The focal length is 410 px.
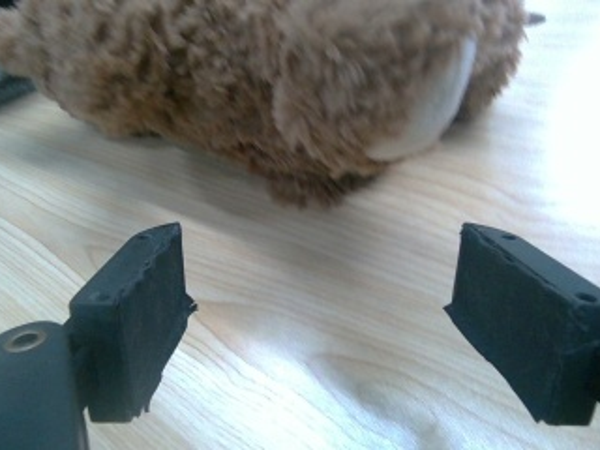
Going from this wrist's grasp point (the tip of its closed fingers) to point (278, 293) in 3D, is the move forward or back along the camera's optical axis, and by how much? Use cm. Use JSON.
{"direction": "forward", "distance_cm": 5.4}

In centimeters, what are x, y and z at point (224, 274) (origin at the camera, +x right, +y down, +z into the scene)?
(-3.3, 2.2, 17.7)

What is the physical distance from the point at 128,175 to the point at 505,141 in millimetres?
225

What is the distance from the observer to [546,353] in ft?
0.236

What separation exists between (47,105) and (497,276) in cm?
39.9

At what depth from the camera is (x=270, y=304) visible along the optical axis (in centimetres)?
16.2

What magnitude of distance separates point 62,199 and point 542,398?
0.251 m

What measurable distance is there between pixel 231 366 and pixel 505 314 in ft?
0.311

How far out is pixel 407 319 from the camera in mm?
152

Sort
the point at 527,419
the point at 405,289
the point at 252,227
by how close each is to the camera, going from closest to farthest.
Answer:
the point at 527,419 < the point at 405,289 < the point at 252,227

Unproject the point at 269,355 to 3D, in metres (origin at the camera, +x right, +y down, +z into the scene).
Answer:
(-0.011, 0.047, 0.145)

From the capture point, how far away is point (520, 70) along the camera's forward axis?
1.006 ft

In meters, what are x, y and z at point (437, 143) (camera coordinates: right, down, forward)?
(0.080, -0.048, 0.241)

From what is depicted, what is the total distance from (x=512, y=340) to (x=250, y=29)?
15.9cm

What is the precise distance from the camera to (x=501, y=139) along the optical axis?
9.34 inches

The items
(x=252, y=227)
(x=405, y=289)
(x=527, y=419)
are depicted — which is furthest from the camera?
(x=252, y=227)

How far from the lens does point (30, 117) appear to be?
1.114 ft

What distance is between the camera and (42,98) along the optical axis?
0.374 m

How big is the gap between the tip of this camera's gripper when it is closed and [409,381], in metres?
0.058

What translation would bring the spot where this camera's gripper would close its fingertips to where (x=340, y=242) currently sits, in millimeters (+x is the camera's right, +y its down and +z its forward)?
(14, 2, 73)

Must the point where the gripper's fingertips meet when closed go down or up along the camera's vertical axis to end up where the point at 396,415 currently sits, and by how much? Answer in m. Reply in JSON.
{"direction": "down", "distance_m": 0.052}

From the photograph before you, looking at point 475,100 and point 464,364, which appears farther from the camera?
point 475,100

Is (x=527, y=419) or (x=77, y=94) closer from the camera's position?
(x=527, y=419)

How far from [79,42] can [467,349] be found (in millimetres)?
233

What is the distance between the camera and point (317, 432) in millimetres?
124

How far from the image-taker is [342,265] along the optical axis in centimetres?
17.5

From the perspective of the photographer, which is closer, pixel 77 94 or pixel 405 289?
pixel 405 289
